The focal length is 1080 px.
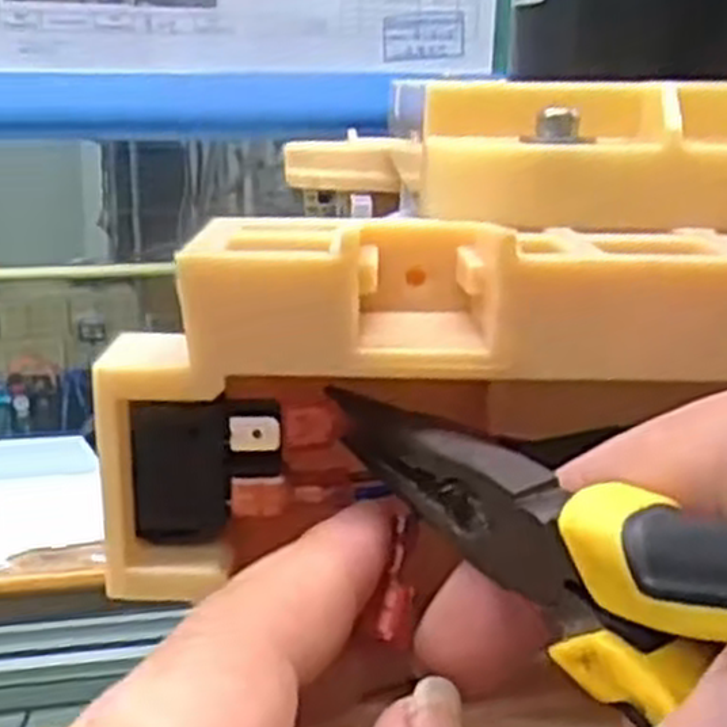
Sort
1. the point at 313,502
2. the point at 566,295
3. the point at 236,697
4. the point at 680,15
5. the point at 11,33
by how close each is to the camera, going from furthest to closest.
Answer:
the point at 11,33 → the point at 680,15 → the point at 313,502 → the point at 566,295 → the point at 236,697

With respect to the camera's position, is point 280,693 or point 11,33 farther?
point 11,33

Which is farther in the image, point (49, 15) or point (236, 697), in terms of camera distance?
point (49, 15)

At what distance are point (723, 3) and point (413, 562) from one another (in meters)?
0.191

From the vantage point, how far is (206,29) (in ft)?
2.040

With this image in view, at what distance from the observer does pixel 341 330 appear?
179 millimetres

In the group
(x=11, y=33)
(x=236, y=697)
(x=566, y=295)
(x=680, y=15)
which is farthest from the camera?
(x=11, y=33)

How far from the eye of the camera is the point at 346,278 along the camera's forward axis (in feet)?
0.581

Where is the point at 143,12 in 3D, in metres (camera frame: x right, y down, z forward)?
(-0.122, -0.193, 0.606)

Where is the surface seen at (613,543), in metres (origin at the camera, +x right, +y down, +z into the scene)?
(0.033, 0.024, 0.144)

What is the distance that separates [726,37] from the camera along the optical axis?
306mm

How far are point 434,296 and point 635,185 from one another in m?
0.044

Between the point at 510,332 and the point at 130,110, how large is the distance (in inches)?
21.31

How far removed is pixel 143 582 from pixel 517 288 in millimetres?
83

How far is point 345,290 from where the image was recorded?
0.583 feet

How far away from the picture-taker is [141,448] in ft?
0.633

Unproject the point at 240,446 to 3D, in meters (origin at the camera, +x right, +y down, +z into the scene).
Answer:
(-0.022, 0.015, 0.196)

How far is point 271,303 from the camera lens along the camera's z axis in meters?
0.178

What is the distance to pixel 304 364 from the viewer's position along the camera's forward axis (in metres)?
0.181

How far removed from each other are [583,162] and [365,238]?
44 millimetres

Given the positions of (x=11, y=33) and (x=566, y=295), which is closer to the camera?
(x=566, y=295)

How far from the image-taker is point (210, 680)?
0.149 metres

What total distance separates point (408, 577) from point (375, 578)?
10 millimetres
